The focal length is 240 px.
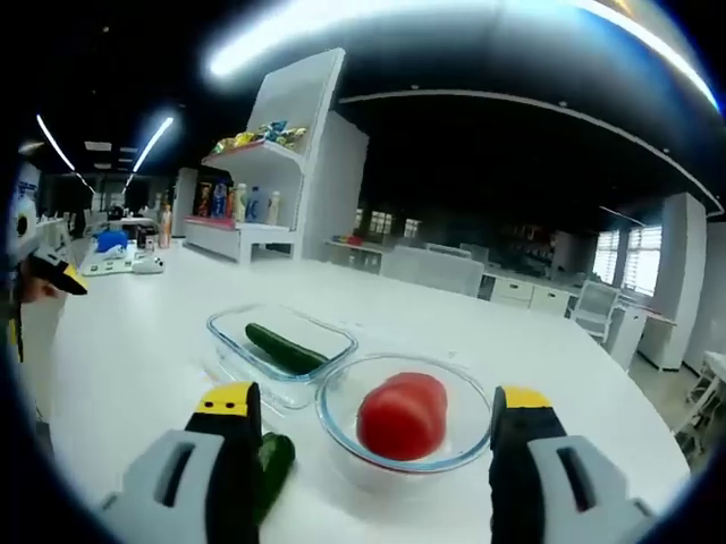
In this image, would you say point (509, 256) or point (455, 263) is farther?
point (509, 256)

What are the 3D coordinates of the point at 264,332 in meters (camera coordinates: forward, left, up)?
(0.323, 0.164, -0.088)

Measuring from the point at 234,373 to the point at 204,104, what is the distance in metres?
4.822

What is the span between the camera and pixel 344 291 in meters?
0.779

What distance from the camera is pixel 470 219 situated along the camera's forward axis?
3437 millimetres

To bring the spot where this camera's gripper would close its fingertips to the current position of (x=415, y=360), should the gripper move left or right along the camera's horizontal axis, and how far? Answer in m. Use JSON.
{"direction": "right", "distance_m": 0.038}

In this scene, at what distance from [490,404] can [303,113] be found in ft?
4.898

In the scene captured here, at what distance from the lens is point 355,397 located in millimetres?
249

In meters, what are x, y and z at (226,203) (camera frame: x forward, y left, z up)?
(1.040, 0.779, 0.369)

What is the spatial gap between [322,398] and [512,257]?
3743 millimetres

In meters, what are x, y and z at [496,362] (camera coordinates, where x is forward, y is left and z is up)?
(0.412, -0.245, -0.179)

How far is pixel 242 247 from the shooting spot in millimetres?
898

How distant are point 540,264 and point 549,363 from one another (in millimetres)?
3438

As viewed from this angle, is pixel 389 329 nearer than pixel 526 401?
No

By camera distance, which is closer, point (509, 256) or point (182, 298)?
point (182, 298)

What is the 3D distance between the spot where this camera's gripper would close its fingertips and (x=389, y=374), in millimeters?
152

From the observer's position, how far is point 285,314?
0.375 metres

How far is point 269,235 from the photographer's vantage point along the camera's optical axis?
1.023 m

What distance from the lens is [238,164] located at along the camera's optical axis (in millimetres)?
1127

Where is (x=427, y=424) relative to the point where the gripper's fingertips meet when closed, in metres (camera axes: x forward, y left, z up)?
(0.010, -0.025, -0.049)

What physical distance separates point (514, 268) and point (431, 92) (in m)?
2.752

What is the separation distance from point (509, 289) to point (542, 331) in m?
1.704

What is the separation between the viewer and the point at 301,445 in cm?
18.2

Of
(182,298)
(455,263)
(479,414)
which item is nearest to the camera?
(479,414)

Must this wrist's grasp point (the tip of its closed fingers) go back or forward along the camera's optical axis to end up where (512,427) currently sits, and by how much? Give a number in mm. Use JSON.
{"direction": "back", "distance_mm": 66}

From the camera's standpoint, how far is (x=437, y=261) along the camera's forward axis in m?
1.088

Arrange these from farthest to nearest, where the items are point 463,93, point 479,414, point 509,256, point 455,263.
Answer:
point 509,256
point 463,93
point 455,263
point 479,414
